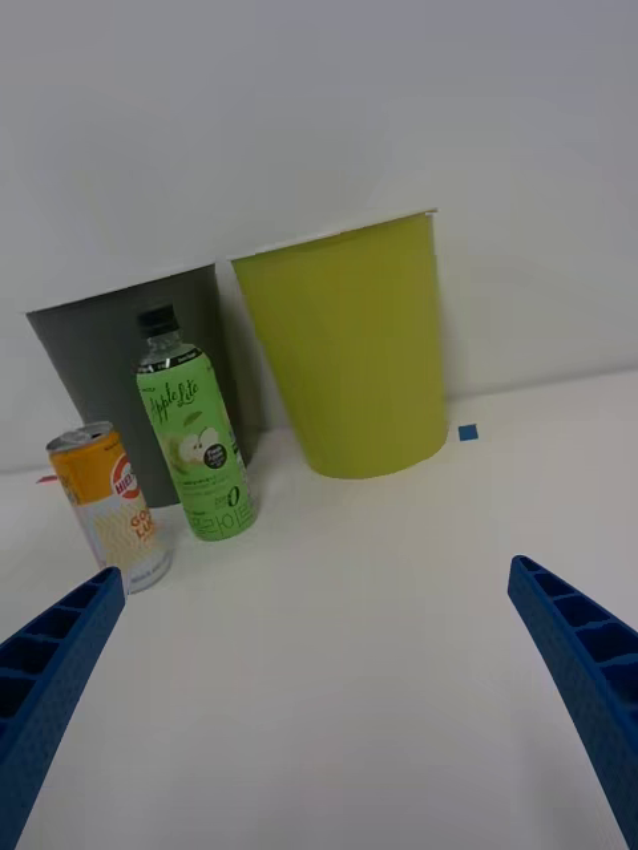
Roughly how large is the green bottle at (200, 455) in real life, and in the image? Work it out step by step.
Real size ~ 20.4 cm
Edge pixels: (152, 309), (228, 536)
Size in the image = sqrt((228 - 152)**2 + (536 - 309)**2) = 239 px
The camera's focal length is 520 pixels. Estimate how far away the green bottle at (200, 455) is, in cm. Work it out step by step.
Depth = focal length * real size / size in the image = 520 * 20.4 / 239 = 44.4 cm
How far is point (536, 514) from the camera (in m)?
0.394
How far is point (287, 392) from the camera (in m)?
0.514
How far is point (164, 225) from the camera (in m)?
0.598
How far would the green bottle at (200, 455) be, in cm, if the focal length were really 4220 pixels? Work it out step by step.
Depth = focal length * real size / size in the image = 4220 * 20.4 / 239 = 360.2 cm
